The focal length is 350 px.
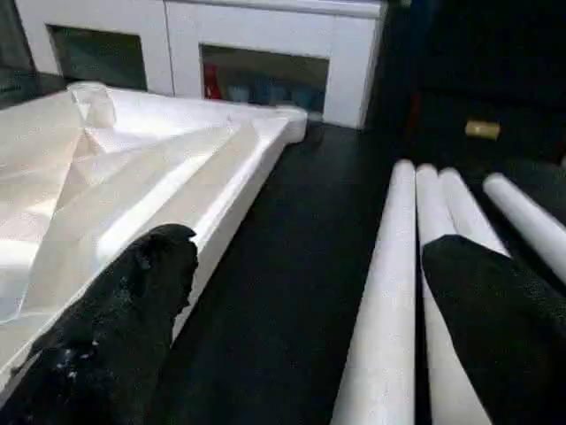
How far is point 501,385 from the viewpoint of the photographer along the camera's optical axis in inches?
2.79

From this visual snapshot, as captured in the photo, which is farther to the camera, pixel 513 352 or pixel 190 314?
pixel 190 314

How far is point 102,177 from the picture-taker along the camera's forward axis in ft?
1.149

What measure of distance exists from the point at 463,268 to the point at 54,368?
0.084m

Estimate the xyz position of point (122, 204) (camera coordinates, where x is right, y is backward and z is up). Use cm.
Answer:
(-14.3, -30.9, 0.9)

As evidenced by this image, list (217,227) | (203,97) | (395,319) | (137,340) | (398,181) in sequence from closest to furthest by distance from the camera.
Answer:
(137,340) < (395,319) < (217,227) < (398,181) < (203,97)

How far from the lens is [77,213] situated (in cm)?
27.7

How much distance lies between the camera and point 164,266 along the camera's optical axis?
82 mm

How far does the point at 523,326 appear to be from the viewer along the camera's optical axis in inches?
2.59

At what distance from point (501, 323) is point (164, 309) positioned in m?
0.072

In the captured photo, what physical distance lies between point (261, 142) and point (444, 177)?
235mm

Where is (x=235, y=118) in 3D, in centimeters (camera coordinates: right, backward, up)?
(-7.6, -55.4, 15.4)

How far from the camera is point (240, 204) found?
314 mm

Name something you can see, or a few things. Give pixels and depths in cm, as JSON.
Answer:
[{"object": "legs", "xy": [389, 293], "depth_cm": 20.0}]

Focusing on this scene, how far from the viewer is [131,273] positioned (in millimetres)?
72

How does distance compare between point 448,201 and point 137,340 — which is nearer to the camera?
point 137,340

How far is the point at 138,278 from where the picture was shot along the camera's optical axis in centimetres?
7.2

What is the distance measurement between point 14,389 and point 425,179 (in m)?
0.402
